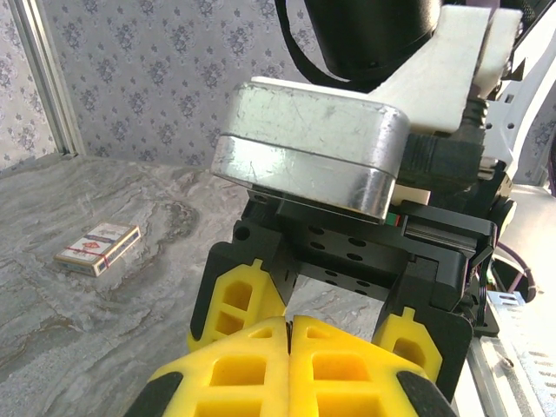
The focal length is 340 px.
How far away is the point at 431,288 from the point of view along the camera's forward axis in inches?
4.43

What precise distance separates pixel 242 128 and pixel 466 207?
31.5 centimetres

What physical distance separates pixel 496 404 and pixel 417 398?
12.15 inches

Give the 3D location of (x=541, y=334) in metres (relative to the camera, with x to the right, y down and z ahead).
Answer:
(0.268, 0.129, 0.348)

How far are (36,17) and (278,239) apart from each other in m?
0.817

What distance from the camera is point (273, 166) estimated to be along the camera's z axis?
7.5 cm

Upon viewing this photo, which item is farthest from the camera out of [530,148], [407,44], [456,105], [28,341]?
[530,148]

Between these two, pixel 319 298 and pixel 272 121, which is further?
pixel 319 298

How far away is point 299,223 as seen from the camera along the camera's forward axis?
13.0cm

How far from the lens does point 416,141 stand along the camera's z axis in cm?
7.3

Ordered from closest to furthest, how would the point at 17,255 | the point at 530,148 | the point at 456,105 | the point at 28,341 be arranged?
the point at 456,105, the point at 28,341, the point at 17,255, the point at 530,148

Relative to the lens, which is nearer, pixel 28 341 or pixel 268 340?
pixel 268 340

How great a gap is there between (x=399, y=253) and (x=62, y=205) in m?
0.575

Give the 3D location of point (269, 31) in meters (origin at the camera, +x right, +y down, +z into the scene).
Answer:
(-0.023, -0.321, 0.614)

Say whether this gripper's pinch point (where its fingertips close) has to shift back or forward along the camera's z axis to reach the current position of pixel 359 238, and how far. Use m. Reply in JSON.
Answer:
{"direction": "forward", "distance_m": 0.029}

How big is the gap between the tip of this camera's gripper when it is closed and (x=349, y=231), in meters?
0.047

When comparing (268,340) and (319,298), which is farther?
(319,298)

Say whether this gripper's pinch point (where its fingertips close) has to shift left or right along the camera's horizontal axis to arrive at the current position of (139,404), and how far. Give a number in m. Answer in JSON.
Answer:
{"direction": "left", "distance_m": 0.025}

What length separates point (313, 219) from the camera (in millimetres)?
127

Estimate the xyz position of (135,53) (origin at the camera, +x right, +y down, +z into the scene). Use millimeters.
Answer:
(-296, -313, 679)

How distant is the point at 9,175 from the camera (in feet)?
2.053

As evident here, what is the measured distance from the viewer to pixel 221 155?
0.267 feet

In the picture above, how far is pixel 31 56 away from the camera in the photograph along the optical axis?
68.8 centimetres

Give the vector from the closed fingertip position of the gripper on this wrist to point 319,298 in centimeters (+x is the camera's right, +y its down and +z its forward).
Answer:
(4.0, 6.5, 29.0)

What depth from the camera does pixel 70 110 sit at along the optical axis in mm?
764

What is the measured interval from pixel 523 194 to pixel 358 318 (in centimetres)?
46.8

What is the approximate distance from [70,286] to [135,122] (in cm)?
47.2
